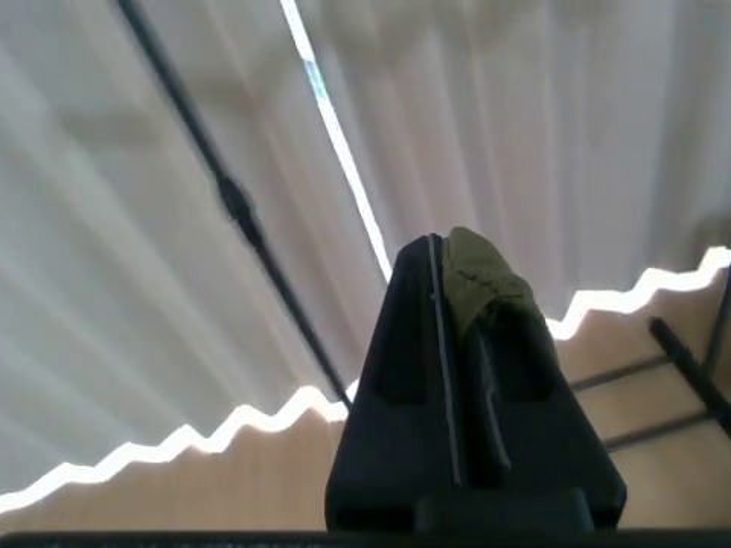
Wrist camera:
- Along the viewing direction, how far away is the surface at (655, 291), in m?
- Approximately 1.198 m
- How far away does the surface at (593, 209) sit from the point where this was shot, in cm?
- Approximately 100.6 cm
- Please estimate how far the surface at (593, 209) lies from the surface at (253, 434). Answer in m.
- Approximately 0.999 m
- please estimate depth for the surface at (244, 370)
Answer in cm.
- Approximately 119.5 cm
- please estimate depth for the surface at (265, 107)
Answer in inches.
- Approximately 31.3 in
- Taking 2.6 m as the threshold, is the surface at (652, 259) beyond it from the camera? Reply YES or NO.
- NO
